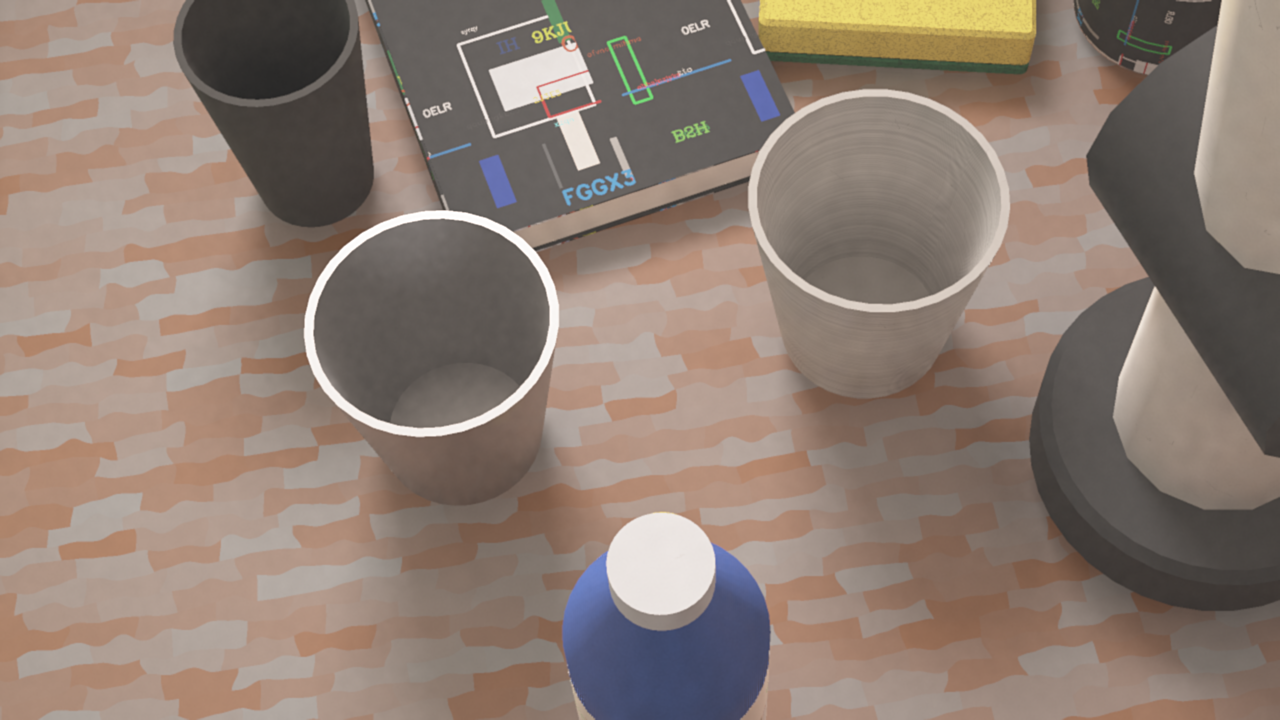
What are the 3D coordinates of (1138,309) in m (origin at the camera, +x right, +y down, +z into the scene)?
(0.186, -0.019, 0.749)

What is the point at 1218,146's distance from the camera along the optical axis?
1.776 feet

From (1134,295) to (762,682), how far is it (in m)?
0.240

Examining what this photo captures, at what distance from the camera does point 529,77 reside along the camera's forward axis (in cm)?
82.4

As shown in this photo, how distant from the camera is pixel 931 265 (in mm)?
780

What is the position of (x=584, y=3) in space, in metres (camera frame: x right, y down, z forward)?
(-0.023, -0.149, 0.840)

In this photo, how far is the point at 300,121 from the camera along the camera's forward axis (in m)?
0.740

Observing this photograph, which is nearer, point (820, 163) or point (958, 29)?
point (820, 163)

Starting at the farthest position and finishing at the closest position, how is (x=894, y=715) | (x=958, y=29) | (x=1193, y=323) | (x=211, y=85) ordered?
(x=958, y=29) → (x=211, y=85) → (x=894, y=715) → (x=1193, y=323)

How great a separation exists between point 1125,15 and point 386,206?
0.310 meters

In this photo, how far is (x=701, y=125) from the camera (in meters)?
0.810

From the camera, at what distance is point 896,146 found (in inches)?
29.29

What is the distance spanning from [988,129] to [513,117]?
196mm

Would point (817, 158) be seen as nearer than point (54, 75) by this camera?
Yes

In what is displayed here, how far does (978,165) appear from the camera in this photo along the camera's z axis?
2.360 feet

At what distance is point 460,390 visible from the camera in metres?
0.780

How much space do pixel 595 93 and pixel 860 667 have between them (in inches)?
10.16
